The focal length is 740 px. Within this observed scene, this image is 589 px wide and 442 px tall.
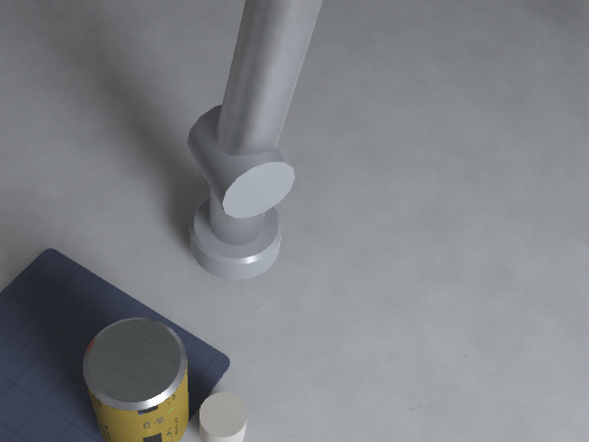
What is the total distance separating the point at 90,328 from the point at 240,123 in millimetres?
239

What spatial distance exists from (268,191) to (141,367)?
0.186m

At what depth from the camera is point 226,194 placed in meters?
0.600

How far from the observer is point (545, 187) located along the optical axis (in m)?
0.825

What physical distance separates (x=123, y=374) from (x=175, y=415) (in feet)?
0.199

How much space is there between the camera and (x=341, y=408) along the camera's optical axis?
2.110ft

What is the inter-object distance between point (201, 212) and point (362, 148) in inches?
8.50

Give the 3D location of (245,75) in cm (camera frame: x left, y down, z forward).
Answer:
(3.6, -10.6, 54.5)

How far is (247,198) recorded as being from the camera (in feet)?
2.032

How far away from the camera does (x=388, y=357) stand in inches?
26.70

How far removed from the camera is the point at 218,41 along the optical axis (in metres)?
0.914

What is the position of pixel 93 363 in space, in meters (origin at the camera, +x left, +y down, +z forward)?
(0.143, 0.101, 0.524)

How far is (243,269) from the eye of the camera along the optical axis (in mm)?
694

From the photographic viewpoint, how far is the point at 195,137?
2.057ft
